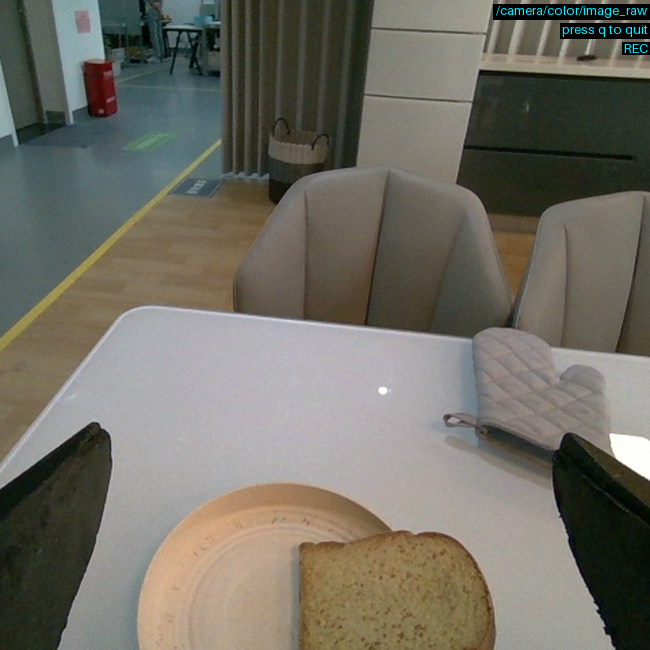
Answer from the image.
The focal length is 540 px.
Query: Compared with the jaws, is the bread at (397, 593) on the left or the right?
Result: right
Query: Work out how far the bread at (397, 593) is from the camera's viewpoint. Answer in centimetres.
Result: 40
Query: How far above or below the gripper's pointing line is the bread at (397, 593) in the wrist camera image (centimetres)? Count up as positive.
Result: -30
